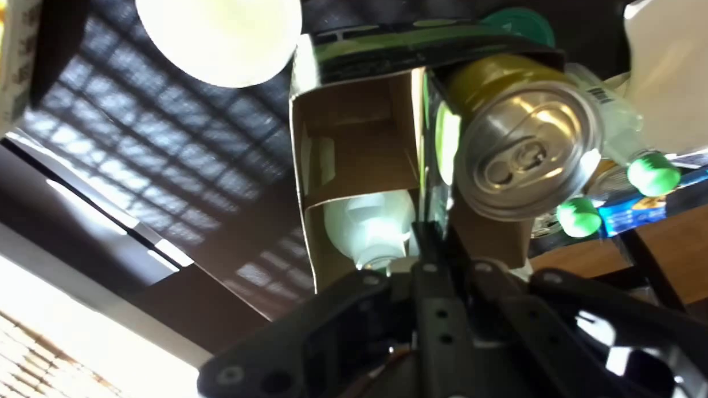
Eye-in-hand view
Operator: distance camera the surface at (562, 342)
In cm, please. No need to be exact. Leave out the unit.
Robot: 9
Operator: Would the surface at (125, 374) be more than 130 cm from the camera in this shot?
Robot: No.
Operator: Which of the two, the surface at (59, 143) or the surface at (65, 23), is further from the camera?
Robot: surface at (59, 143)
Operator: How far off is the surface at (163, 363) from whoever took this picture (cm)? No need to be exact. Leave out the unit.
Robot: 105
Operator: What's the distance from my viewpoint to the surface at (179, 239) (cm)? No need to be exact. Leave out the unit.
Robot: 52
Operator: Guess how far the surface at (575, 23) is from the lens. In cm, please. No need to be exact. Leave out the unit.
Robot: 37
